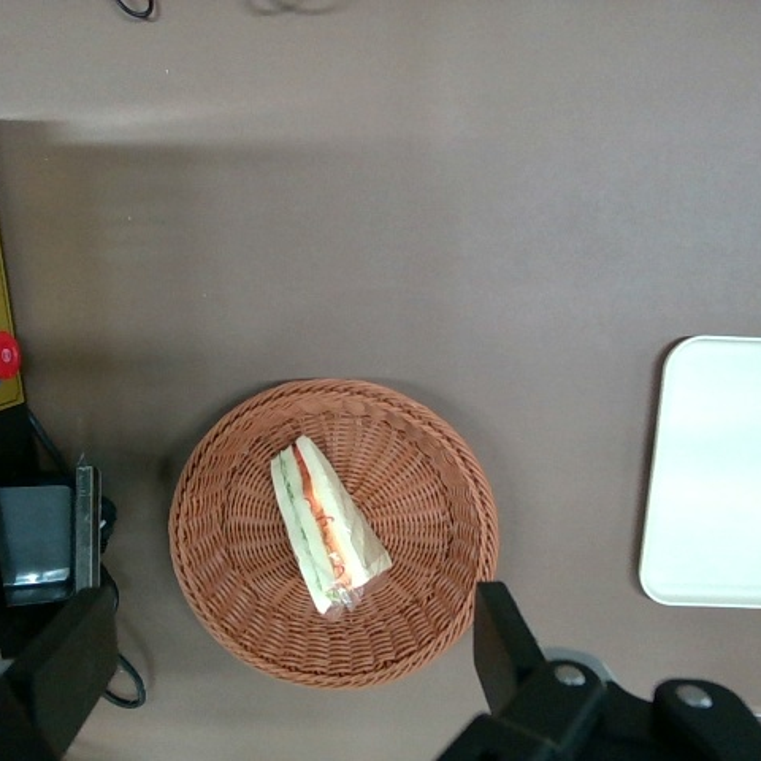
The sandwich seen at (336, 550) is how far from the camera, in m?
0.488 m

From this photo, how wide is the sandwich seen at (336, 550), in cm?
6.5 cm

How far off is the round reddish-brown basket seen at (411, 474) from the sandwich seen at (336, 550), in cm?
11.8 cm

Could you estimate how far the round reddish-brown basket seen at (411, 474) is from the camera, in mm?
575 mm

